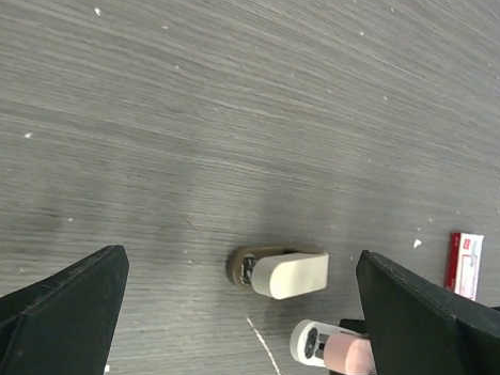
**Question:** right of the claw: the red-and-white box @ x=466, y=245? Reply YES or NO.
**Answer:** YES

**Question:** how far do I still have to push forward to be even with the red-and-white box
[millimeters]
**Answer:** 143 millimetres

